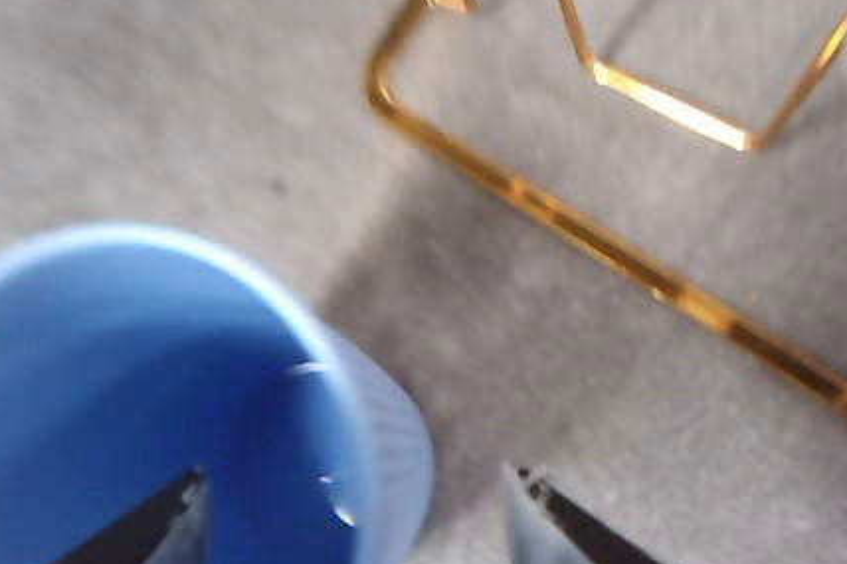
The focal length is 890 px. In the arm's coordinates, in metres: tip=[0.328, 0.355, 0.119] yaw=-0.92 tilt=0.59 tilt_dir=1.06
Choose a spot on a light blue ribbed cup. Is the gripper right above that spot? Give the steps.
Light blue ribbed cup: pixel (107, 357)
Going straight down, the gripper lands at: (379, 533)
Offset right in the picture ≈ -0.063 m
Offset up in the picture ≈ 0.031 m
Picture right, in the arm's axes = (cos(yaw), sin(yaw)) = (cos(-0.92), sin(-0.92)) = (0.606, -0.796)
Picture up, in the arm's axes = (-sin(yaw), cos(yaw)) = (0.796, 0.606)
Move = offset right · picture right + offset up · picture up = -0.063 · (0.606, -0.796) + 0.031 · (0.796, 0.606) = (-0.014, 0.069) m
Goal = tip + move = (0.328, 0.355) + (-0.014, 0.069) = (0.314, 0.424) m
Distance to move = √((-0.014)² + 0.069²) = 0.070 m
Lined up (within 0.02 m)? 0.070 ≥ 0.02, so no
